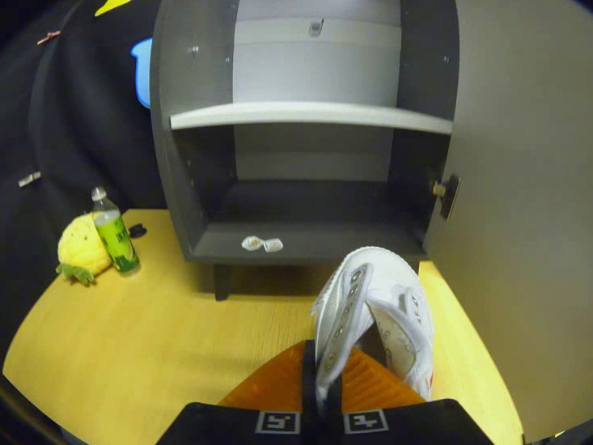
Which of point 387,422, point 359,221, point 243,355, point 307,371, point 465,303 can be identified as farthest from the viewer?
point 359,221

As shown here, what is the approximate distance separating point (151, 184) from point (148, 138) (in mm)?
148

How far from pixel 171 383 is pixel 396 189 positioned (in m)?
0.565

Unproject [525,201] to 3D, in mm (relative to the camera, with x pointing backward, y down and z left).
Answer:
(-169, -24, -201)

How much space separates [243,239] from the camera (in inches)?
14.93

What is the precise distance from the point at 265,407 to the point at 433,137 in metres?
0.400

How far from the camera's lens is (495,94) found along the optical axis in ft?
0.593

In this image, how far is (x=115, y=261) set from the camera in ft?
1.446

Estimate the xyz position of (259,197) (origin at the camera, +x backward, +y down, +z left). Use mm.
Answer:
(-512, -57, 73)

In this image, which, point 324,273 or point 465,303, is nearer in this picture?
point 465,303

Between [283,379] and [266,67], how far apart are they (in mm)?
565

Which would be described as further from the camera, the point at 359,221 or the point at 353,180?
the point at 353,180

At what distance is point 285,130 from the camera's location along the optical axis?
54.4cm

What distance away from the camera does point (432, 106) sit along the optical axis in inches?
12.82

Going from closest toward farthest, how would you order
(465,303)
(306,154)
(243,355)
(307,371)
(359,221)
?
(307,371) < (465,303) < (243,355) < (359,221) < (306,154)

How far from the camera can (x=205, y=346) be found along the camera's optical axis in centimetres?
33.7

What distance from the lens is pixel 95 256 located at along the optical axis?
1.435 ft

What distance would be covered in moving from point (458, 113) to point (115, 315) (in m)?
0.640

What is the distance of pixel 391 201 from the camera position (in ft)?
1.632

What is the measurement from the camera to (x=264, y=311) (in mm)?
403

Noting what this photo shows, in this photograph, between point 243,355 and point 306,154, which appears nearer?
point 243,355

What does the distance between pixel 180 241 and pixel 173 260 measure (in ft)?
0.722

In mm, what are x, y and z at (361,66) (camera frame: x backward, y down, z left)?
(-437, -363, -120)
